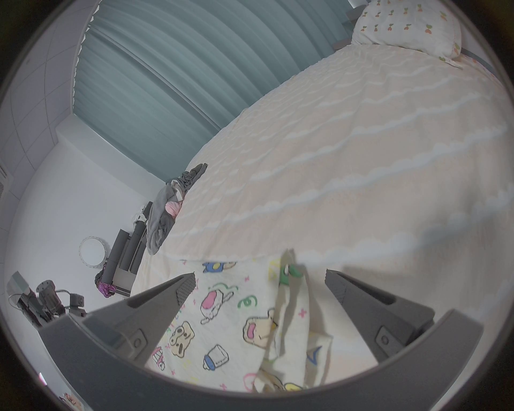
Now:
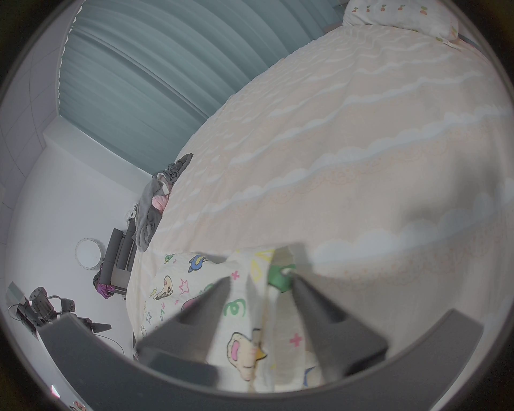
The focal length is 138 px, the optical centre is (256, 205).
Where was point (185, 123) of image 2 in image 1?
[196, 132]
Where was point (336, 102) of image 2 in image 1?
[344, 131]
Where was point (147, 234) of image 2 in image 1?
[158, 238]
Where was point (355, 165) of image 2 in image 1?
[357, 189]
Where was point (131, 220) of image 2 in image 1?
[138, 222]
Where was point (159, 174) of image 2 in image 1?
[173, 181]
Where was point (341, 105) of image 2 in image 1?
[348, 134]
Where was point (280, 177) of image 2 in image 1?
[296, 195]
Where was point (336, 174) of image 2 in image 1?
[341, 196]
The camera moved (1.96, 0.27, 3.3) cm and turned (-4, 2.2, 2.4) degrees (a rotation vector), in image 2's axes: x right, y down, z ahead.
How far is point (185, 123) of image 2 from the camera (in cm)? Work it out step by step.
Same point in image 1: (196, 132)
Lens distortion: too large to triangulate
Depth by eye ≈ 130.0 cm
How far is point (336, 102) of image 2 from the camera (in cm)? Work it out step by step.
Same point in image 1: (344, 131)
Lens distortion: too large to triangulate
Depth by eye ≈ 13.7 cm
